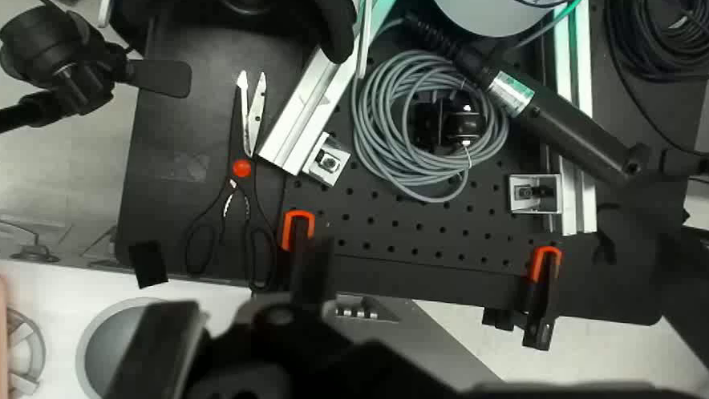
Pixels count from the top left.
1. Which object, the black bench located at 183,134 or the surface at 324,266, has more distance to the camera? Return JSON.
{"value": "black bench located at 183,134"}
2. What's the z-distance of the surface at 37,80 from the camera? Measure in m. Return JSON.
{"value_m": 0.34}
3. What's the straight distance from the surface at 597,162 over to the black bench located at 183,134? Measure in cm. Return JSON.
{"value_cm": 39}
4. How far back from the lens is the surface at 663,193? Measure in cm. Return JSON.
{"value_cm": 66}
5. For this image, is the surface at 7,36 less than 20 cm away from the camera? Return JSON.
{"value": false}
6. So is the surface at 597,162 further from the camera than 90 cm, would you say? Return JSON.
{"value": false}
